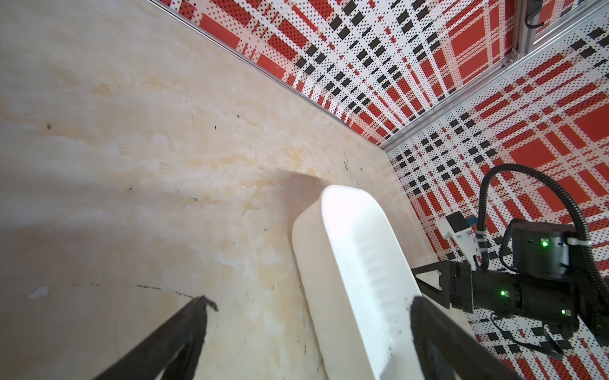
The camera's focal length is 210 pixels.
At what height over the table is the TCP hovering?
10.3 centimetres
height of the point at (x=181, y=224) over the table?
0.0 centimetres
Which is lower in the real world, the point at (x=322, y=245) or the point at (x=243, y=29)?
The point at (x=243, y=29)
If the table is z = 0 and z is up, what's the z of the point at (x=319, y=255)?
4.4 centimetres
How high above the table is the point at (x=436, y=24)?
28.0 centimetres
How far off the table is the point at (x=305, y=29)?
8.7 centimetres
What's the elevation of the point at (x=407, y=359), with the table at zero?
1.8 centimetres
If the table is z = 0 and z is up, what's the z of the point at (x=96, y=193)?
0.0 centimetres
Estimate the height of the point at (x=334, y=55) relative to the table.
9.0 centimetres
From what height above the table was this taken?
17.9 centimetres
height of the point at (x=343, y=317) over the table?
5.1 centimetres
